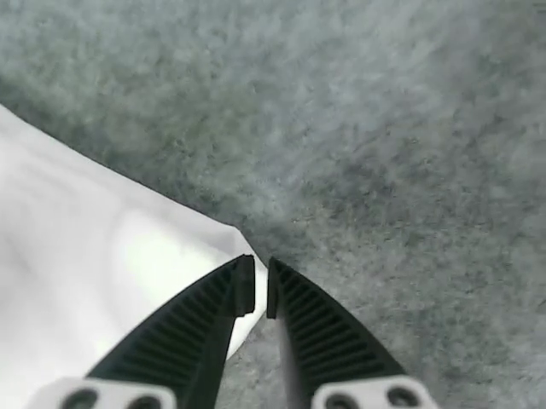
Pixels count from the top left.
> Depth to the spot at pixel (310,248), please.
16.9 cm.
> Which sits closer to the camera, the spot at pixel (465,112) or the spot at pixel (522,371), in this frame?
The spot at pixel (465,112).
> Need the closer of the spot at pixel (146,394) and the spot at pixel (410,48) to the camera.
The spot at pixel (146,394).
> Of the spot at pixel (36,50) and the spot at pixel (379,381), which lies nearer to the camera?
The spot at pixel (379,381).
> How far do you reckon the spot at pixel (36,50) is from the spot at pixel (522,371)?
25.8 cm.
